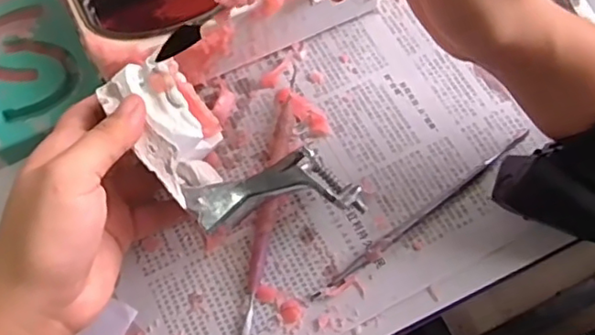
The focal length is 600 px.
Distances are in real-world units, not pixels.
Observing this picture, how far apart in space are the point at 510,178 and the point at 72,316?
0.757ft

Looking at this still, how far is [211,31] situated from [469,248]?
19.5 centimetres

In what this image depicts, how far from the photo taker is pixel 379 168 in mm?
364

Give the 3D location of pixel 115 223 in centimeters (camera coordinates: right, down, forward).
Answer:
(-9.5, 2.9, 31.2)

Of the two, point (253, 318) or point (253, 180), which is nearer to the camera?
point (253, 180)

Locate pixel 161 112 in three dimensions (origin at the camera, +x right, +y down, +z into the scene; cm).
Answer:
(-6.6, -2.7, 29.1)

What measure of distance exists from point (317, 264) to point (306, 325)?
1.38 inches

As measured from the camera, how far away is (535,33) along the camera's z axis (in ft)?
0.874

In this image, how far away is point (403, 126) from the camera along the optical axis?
37.6 centimetres

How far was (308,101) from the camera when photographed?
382 millimetres

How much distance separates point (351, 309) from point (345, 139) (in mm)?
105

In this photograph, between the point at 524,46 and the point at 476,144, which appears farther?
the point at 476,144

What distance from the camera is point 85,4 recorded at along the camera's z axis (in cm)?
35.2

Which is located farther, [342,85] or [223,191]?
[342,85]

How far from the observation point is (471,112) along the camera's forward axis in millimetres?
383

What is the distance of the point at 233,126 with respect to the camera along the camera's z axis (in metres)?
0.375

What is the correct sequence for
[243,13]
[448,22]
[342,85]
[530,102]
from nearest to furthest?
[448,22] → [530,102] → [243,13] → [342,85]

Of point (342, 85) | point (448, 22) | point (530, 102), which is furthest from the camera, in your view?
point (342, 85)

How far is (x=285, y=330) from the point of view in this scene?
324 mm

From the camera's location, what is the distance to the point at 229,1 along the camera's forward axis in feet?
0.899

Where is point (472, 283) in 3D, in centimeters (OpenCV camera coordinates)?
(9.9, 6.5, 33.7)

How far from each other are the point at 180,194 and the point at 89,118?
0.211ft

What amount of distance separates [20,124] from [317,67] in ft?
0.612
